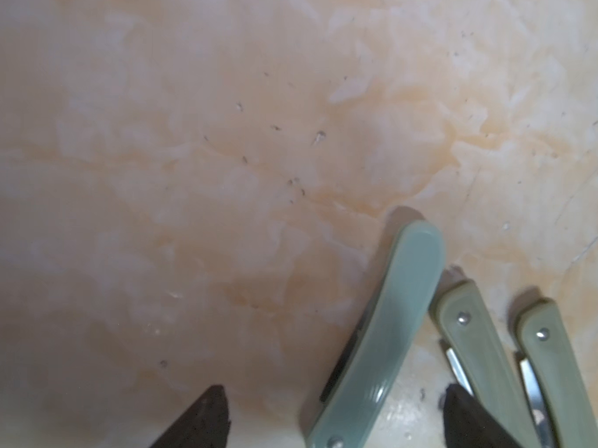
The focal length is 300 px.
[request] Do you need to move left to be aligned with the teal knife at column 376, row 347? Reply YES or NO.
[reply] NO
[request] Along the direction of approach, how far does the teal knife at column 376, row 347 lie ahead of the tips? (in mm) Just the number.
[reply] 21
